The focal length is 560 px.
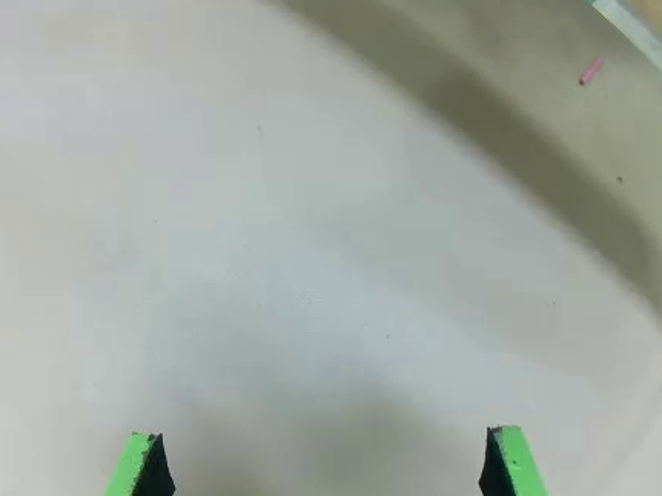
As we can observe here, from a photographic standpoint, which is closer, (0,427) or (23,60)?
(0,427)

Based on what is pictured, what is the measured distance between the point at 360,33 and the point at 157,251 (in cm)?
14.7

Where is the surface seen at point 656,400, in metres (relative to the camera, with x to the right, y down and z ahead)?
(0.181, 0.080, 0.263)

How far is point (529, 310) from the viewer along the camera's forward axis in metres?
0.259

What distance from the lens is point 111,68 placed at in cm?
24.8

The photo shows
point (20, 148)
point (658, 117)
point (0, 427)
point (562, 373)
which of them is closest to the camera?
point (0, 427)

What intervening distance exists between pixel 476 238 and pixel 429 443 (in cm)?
9.9

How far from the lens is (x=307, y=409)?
237mm

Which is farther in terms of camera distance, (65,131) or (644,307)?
(644,307)

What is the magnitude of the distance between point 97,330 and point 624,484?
0.279 m

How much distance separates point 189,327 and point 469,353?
0.128 m

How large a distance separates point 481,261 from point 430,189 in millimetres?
42

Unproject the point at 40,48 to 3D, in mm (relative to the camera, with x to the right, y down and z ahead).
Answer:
(-146, -104, 245)

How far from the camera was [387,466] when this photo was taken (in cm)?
23.7

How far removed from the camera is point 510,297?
258mm

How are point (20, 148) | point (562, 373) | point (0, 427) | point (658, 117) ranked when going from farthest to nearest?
point (658, 117)
point (562, 373)
point (20, 148)
point (0, 427)

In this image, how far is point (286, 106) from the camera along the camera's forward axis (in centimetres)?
25.7

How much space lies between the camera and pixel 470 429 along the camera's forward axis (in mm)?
245

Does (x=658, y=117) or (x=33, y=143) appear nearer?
(x=33, y=143)

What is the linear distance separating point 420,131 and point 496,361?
4.58 inches

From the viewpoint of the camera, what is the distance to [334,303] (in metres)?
0.246

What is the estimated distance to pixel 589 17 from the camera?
296 mm

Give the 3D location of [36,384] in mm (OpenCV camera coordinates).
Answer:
(-133, 60, 221)
